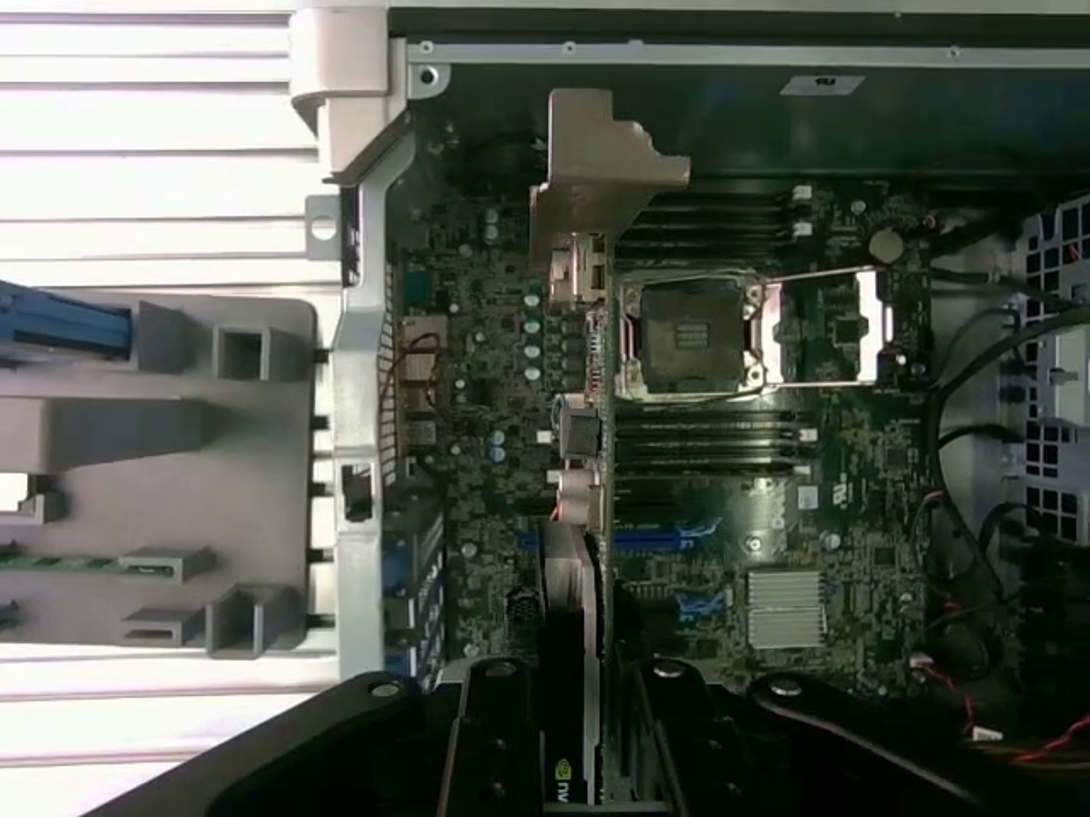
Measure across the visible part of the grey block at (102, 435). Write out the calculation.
Real size ≈ 2.8 cm
Edges: (102, 399), (102, 462)
Size in the image = 462 - 399 = 63 px
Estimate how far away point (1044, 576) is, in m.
0.335
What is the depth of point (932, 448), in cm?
38.6
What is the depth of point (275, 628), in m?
0.373
